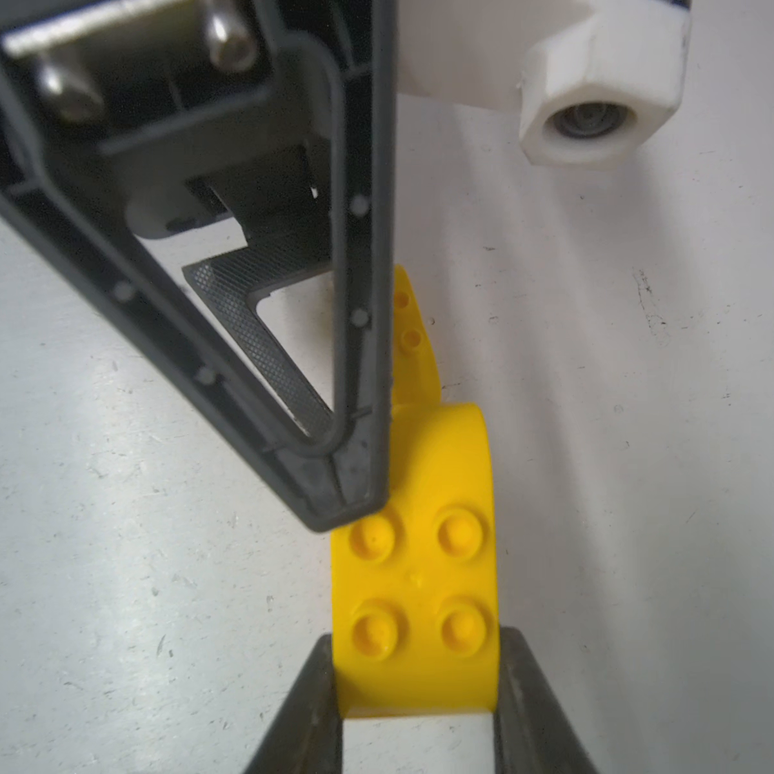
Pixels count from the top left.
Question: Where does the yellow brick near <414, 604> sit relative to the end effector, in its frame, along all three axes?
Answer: Move 0.1 inches right, 0.8 inches up and 0.2 inches back.

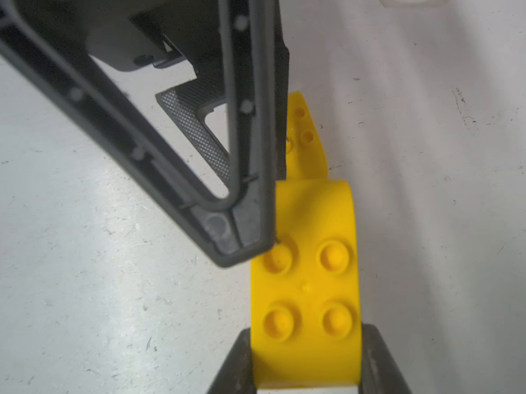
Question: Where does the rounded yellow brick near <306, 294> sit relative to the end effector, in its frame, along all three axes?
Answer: Move 0.1 inches right, 0.9 inches up and 0.1 inches back.

